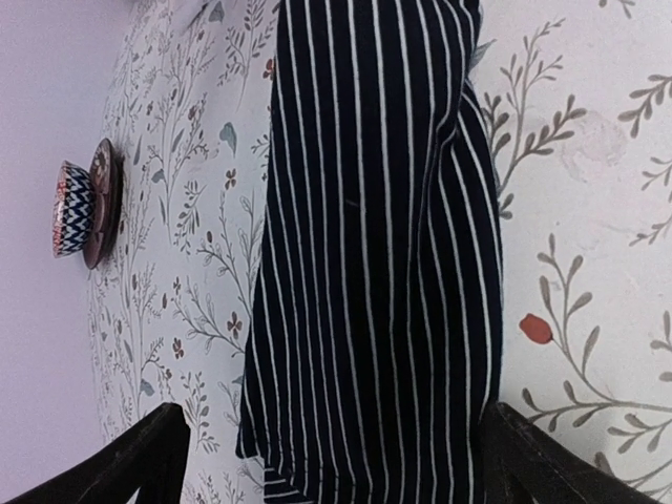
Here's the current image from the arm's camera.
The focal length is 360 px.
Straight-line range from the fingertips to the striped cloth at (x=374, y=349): 1.6 inches.
